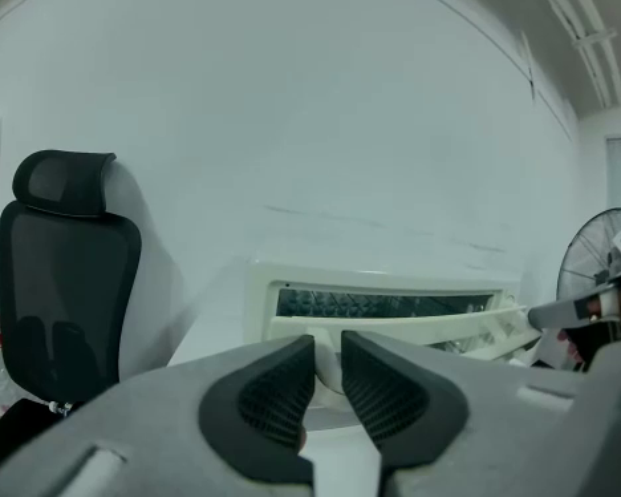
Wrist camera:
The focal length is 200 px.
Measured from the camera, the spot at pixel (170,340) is 50.1 cm away.
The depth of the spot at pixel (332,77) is 43.3 cm.
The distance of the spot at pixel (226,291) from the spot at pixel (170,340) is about 24.5 cm.
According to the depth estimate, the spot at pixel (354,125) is 47.3 cm from the camera.
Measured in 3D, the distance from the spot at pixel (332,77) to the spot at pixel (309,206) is 36.3 cm.
